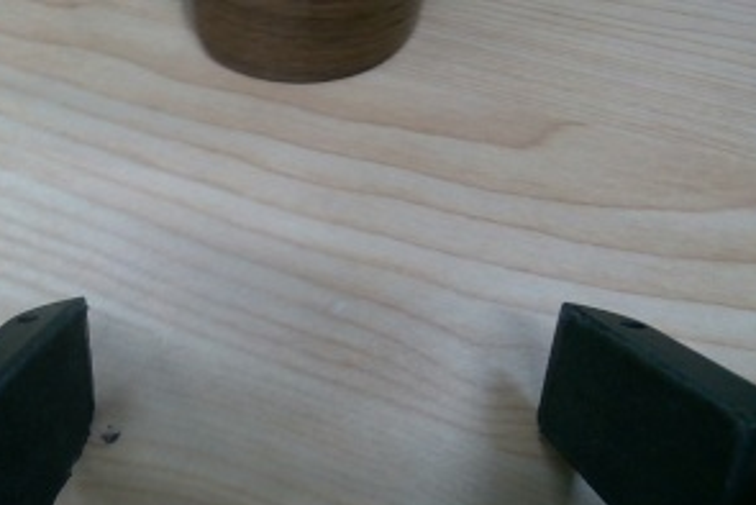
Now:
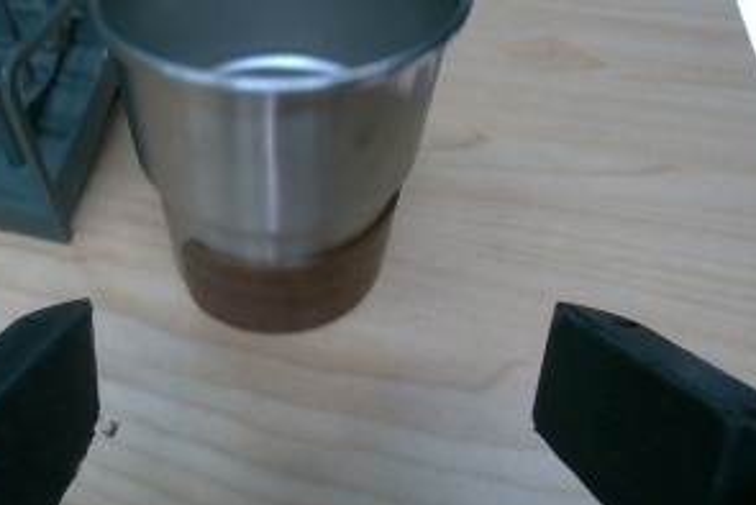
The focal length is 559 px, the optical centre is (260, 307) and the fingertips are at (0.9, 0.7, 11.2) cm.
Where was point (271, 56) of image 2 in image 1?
out of view
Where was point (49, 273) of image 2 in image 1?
[36, 16]
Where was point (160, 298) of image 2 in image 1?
[162, 46]
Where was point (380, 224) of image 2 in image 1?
out of view
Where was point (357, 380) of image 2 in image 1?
[383, 131]
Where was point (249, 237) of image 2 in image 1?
out of view
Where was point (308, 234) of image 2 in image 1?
out of view
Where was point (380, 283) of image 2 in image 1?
[414, 41]
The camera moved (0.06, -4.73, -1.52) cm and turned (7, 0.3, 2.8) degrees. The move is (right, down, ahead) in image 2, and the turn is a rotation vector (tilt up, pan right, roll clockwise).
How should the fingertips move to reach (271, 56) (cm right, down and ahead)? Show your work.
Match in image 1: out of view, so can't triangulate
Estimated depth ≈ 15.5 cm
Right of the camera = (x − centre x) × depth ÷ focal length = (271 − 260) × 15.5 ÷ 559 = 0.3 cm
Down from the camera = (y − centre y) × depth ÷ focal length = (56 − 307) × 15.5 ÷ 559 = -7.0 cm
From the fingertips = (right, down, depth) − fingertips = (0.3, -7.0, 15.5) − (0.9, 0.7, 11.2) = (-0.6, -7.7, 4.3) cm
Between the fingers? no
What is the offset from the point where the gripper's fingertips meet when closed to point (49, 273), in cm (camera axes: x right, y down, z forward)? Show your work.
Match in image 1: (36, 16)
Lens distortion: small
Corrected for the turn = (36, 16) rotated by (-7, -0.3, -2.8) degrees = (33, 108)
Shift in y = 108 − 273 = -165 px
Pixels from centre = 108 − 307 = -199 px
Depth = (focal length × move down − pixels from centre × move ahead) ÷ shift = (559 × (-4.73) − (-199) × (-1.52)) ÷ (-165) = (-2644.07 − 302.48) ÷ (-165) = -2946.55 ÷ (-165) = 17.9 cm
Right of the camera = (x − centre x) × depth ÷ focal length = (49 − 260) × 17.9 ÷ 559 = -6.8 cm
Down from the camera = (y − centre y) × depth ÷ focal length = (273 − 307) × 17.9 ÷ 559 = -1.1 cm
From the fingertips = (right, down, depth) − fingertips = (-6.8, -1.1, 17.9) − (0.9, 0.7, 11.2) = (-7.7, -1.8, 6.7) cm
Between the fingers? no
